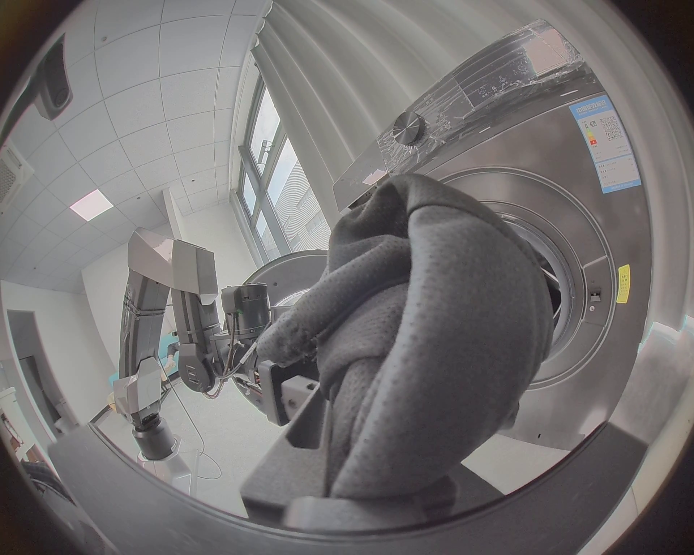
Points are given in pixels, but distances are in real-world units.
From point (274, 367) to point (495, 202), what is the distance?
0.335 metres

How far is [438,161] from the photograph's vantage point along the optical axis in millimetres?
250

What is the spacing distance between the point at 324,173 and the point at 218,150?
240.2 cm

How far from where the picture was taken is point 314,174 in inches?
43.95

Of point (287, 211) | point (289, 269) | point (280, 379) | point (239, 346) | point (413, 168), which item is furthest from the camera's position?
point (287, 211)

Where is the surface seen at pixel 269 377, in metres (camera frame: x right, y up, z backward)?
(-0.055, -0.071, -0.117)

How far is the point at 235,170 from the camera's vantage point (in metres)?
2.783

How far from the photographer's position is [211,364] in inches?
7.42

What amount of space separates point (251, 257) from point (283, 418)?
4.010 m

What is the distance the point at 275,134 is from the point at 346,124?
1393 millimetres

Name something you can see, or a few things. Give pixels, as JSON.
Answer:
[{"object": "mound", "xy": [434, 324]}]

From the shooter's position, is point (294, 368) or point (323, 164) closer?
point (294, 368)

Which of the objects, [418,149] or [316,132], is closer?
[418,149]

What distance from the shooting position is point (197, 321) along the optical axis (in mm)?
194

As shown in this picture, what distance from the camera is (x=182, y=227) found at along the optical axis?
9.408 feet

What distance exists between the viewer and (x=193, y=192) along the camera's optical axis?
2555 mm

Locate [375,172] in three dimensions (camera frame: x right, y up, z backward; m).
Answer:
(0.059, 0.215, -0.355)

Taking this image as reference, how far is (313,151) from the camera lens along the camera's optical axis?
1.020m
